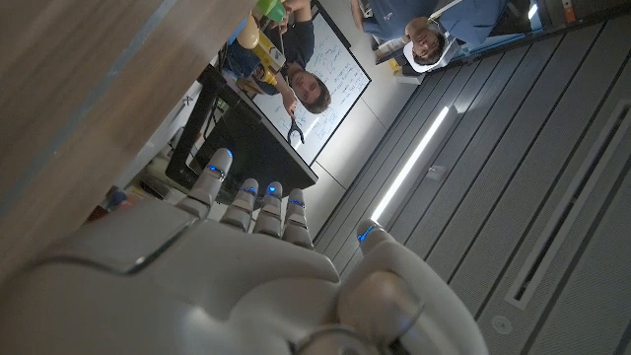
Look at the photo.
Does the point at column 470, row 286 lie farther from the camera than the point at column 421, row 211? no
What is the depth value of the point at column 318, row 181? Close to 2.58 m.
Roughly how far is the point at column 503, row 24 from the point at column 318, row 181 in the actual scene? Just about 2.21 m.
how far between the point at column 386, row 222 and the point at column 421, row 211 I get 0.30 m.
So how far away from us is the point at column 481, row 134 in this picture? The depth is 1.80 m.
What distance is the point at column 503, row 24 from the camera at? Maybe 2.00 m.
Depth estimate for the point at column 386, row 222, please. It's 1.97 m away.
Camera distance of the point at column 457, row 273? Depth: 1.35 m.
